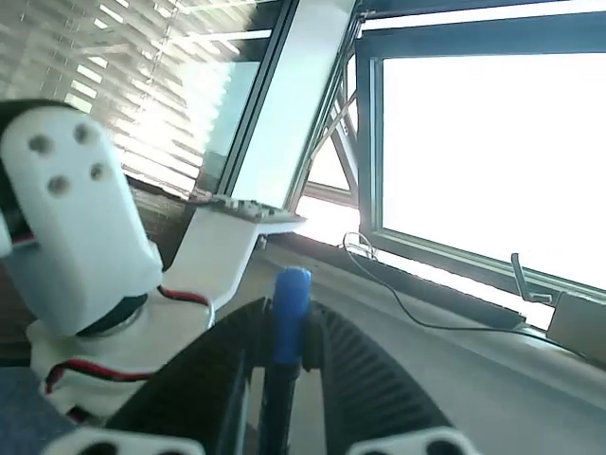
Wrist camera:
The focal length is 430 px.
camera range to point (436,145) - 898 mm.
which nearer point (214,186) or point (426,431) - Point (426,431).
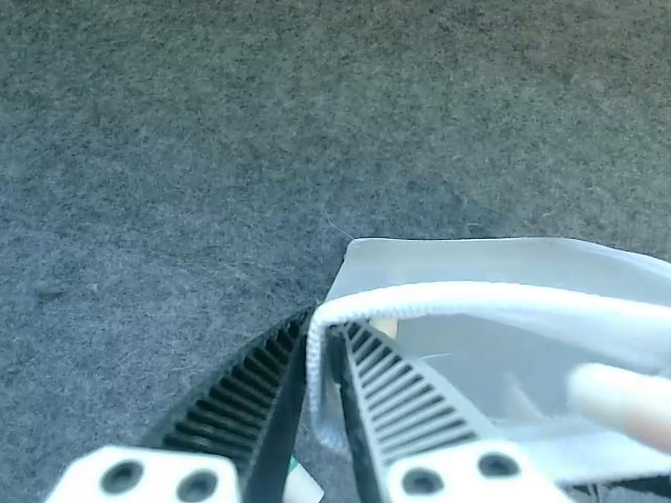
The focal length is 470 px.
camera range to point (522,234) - 278 mm.
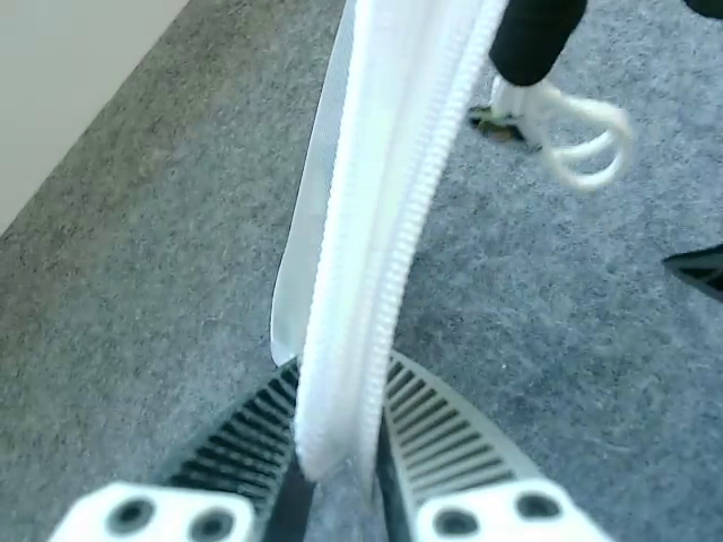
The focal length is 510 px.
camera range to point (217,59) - 385 mm.
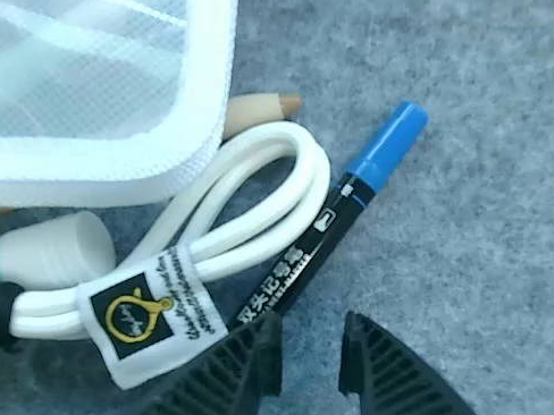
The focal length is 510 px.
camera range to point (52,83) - 157 mm.
